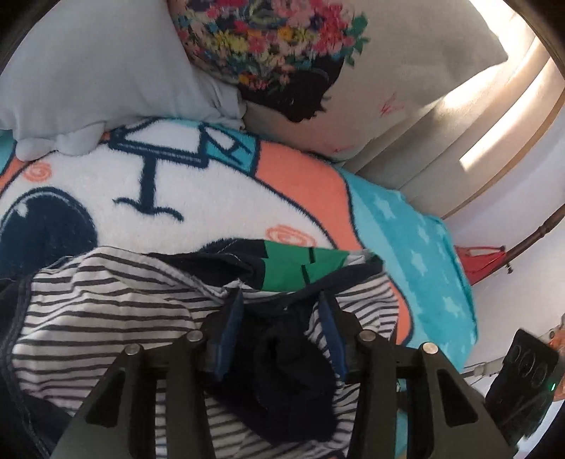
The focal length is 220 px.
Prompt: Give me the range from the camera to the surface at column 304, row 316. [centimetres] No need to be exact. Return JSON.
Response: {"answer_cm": 11}

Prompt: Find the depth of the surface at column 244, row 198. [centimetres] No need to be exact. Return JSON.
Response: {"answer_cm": 18}

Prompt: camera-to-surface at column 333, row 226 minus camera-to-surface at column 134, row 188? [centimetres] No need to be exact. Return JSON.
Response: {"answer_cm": 9}

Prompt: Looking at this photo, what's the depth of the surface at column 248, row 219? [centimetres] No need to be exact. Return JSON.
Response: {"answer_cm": 17}

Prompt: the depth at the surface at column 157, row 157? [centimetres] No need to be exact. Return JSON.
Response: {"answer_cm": 15}

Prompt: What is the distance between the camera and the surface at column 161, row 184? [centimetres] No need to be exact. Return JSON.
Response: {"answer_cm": 14}

